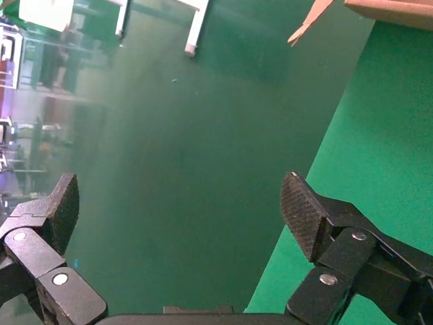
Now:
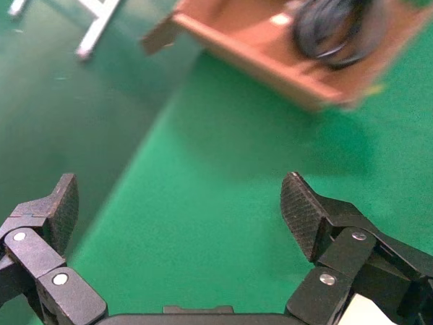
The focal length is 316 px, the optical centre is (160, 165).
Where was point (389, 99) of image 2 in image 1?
out of view
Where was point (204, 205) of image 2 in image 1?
[419, 203]
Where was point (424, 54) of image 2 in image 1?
out of view
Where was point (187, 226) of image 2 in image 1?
[399, 228]
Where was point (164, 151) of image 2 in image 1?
[347, 147]
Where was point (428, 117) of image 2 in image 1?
out of view
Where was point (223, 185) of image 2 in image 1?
out of view
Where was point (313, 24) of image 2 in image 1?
out of view
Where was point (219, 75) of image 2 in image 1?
[409, 46]
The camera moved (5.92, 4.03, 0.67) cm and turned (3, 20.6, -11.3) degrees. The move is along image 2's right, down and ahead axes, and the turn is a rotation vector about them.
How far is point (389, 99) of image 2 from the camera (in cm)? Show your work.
Match in image 1: out of view, so can't triangulate
Depth ≈ 24.8 cm
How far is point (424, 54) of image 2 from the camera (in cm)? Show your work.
Match in image 1: out of view, so can't triangulate
Depth ≈ 24.2 cm
